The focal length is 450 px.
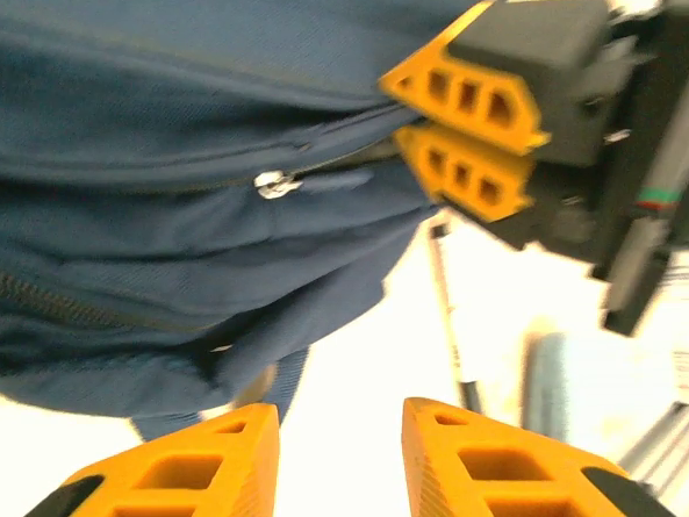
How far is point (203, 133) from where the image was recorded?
0.13 m

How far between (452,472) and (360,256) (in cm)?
13.8

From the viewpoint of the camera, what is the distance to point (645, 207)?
0.370 feet

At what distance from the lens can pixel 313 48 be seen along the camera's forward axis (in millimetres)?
143

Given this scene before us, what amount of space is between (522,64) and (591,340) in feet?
1.28

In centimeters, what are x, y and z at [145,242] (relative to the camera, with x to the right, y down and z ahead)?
(-6.2, -0.5, 14.0)

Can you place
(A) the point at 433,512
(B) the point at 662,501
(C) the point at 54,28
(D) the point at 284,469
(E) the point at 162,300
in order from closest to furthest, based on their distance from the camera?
(A) the point at 433,512, (C) the point at 54,28, (E) the point at 162,300, (D) the point at 284,469, (B) the point at 662,501

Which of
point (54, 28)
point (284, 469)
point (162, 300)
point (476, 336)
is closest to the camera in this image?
point (54, 28)

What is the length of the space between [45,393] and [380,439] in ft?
0.55

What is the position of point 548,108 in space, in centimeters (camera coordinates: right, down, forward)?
(5.0, -3.7, 11.2)

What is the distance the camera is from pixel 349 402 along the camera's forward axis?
23.5 cm

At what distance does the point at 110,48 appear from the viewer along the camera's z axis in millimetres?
112

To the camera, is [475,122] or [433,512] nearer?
[433,512]

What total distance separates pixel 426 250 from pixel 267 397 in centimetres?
14.0

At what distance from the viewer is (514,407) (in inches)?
13.13

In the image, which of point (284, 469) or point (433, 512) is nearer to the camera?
point (433, 512)

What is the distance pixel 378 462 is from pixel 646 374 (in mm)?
423

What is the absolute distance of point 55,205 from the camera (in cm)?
12.8

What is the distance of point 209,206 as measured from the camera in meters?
0.15

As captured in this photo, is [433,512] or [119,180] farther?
[119,180]

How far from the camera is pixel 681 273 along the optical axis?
60.5cm

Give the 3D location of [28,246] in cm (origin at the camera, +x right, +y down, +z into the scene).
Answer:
(-9.0, -0.3, 12.6)

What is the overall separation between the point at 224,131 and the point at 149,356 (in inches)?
3.15
